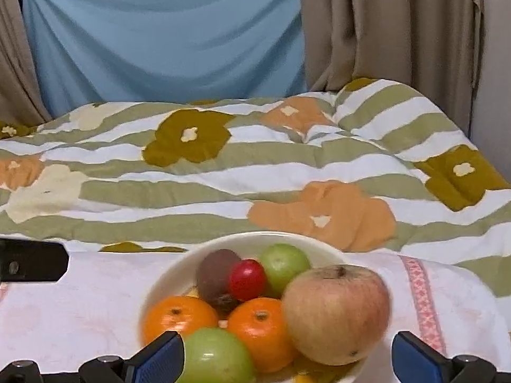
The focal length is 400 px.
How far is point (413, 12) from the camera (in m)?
1.10
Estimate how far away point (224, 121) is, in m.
0.98
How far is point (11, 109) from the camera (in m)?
1.30
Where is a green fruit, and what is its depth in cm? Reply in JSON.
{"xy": [218, 373], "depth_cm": 22.6}
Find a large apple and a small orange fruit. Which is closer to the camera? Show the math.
Large apple: at (336, 309), depth ≈ 22.9 cm
Small orange fruit: at (257, 323), depth ≈ 27.7 cm
Depths: 22.9 < 27.7
Closer: large apple
